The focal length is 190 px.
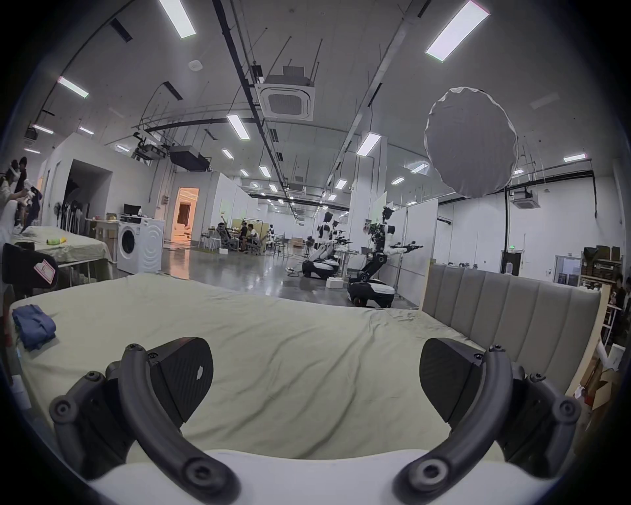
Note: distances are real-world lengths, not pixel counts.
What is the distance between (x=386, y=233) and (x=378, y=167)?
15.910 feet

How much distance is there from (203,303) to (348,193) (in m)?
7.872

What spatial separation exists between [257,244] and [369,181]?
15.467ft

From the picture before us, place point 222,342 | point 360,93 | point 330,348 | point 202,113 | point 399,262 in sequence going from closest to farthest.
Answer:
point 222,342 < point 330,348 < point 399,262 < point 360,93 < point 202,113

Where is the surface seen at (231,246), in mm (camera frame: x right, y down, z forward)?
(-3161, -261, 6581)

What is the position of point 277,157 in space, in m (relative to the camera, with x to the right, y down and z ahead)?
(-1.637, -4.166, 7.404)

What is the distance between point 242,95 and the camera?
410.0 cm

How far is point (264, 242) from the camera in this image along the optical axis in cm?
694.4

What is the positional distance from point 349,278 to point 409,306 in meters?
1.146

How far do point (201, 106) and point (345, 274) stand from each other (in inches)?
291.96

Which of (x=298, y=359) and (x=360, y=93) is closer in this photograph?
(x=298, y=359)

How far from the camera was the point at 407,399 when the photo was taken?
1.136 ft

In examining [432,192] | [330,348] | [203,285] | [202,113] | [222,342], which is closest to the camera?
[222,342]

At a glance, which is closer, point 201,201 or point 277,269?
point 277,269

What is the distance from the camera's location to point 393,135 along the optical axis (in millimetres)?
5658

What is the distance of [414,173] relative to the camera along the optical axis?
6.926 metres

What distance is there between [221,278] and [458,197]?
30.399ft

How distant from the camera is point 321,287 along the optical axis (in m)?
3.558

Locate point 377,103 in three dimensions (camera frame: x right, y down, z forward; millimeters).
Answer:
(1834, -4450, 4190)

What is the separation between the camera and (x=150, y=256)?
211.8cm

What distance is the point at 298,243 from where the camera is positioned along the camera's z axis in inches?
288.68

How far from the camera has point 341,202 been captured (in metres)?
7.929

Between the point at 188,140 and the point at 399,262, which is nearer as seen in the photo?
the point at 399,262
